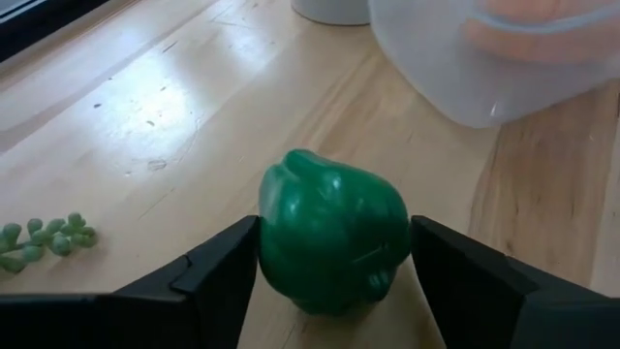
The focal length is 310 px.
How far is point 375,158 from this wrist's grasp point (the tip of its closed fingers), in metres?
0.05

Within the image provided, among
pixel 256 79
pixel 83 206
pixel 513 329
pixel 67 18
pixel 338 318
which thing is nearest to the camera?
pixel 513 329

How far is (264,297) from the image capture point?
0.12m

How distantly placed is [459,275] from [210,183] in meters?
0.11

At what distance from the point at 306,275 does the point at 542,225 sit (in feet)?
0.32

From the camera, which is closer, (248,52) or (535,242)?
(535,242)

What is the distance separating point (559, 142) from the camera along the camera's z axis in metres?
0.14

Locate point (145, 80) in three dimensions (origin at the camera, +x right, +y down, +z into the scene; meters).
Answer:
(-0.107, -0.062, 0.202)

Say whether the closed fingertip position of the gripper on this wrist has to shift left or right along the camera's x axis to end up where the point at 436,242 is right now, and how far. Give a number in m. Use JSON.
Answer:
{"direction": "right", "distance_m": 0.025}

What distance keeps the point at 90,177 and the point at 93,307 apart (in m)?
0.15

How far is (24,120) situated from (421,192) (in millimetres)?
234

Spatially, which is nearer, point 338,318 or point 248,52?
point 338,318

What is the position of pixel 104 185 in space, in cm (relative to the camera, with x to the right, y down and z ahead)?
(-10.4, 0.4, 15.6)

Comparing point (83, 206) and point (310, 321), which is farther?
point (83, 206)

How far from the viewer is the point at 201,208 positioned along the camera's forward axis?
142 millimetres

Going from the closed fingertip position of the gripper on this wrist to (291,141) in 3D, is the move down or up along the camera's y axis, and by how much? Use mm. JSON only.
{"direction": "up", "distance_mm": 37}

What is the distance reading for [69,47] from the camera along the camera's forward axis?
236 millimetres

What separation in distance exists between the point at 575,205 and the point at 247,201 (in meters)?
0.14

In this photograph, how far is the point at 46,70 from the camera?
0.22 meters

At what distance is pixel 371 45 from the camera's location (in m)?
0.20

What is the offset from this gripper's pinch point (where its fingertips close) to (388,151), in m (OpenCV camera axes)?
(0.026, -0.031, 0.039)

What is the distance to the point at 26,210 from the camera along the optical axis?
0.495ft

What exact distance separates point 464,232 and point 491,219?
13mm

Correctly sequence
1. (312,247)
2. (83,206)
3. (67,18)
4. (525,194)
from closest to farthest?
(312,247) < (525,194) < (83,206) < (67,18)

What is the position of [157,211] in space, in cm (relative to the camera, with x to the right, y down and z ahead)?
(-7.1, 1.6, 14.4)

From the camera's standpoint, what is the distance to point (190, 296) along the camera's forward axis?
0.188ft

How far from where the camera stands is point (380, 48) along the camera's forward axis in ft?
0.64
